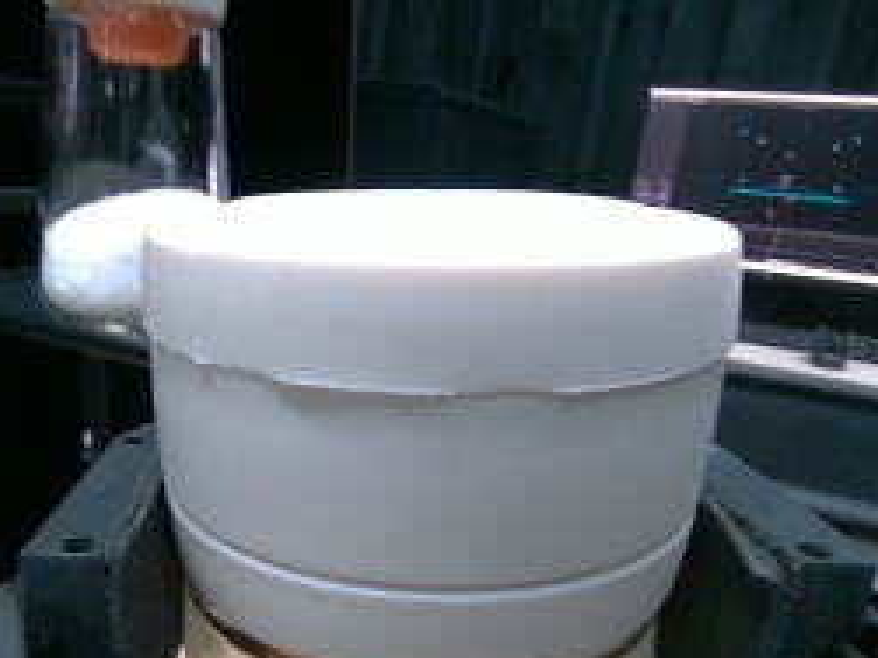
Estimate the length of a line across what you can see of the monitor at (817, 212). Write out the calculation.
Physical span ≈ 42.4 cm
Edges: (815, 278), (822, 96)
Span in pixels = sqrt((822 - 815)^2 + (278 - 96)^2) = 182 px
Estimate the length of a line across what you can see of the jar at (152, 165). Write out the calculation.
Physical span ≈ 5.2 cm
Edges: (42, 163), (224, 167)
Span in pixels = sqrt((224 - 42)^2 + (167 - 163)^2) = 182 px
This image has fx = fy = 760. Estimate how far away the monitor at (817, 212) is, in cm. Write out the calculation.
Distance = focal length * physical span / span in pixels = 760 * 42.4 / 182 = 177.1 cm
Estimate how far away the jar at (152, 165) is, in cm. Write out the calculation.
Distance = focal length * physical span / span in pixels = 760 * 5.2 / 182 = 21.7 cm
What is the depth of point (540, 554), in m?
0.064
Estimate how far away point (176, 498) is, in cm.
7.5
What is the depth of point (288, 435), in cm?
6.2
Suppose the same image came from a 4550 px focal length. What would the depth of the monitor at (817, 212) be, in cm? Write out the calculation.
Distance = focal length * physical span / span in pixels = 4550 * 42.4 / 182 = 1060.0 cm
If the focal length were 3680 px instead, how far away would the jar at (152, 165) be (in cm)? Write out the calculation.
Distance = focal length * physical span / span in pixels = 3680 * 5.2 / 182 = 105.1 cm
